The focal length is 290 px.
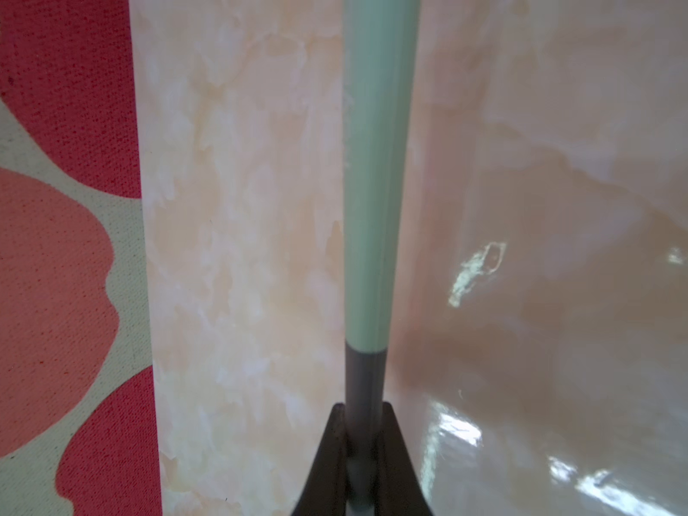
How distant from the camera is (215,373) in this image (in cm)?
18.4

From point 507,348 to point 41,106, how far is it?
0.338 meters

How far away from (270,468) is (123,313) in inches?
8.67

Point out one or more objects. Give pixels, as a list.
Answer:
- held spatula (375, 201)

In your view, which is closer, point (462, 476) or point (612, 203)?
point (612, 203)

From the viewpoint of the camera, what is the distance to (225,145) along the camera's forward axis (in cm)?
14.7

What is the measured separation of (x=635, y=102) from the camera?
2.47 inches

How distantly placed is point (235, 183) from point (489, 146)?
117mm

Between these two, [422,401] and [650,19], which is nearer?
[650,19]

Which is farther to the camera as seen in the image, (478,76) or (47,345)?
(47,345)

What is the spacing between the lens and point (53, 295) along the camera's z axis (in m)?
0.252

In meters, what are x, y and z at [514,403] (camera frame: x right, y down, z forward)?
(0.054, 0.043, 0.088)

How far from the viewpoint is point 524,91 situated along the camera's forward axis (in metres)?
0.074

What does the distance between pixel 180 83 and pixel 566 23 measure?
173 millimetres

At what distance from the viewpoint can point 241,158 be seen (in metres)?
0.142

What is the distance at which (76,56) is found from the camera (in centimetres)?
23.6

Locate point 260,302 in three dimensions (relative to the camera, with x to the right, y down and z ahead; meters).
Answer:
(-0.042, 0.021, 0.150)

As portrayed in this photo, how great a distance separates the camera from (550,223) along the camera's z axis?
0.248ft
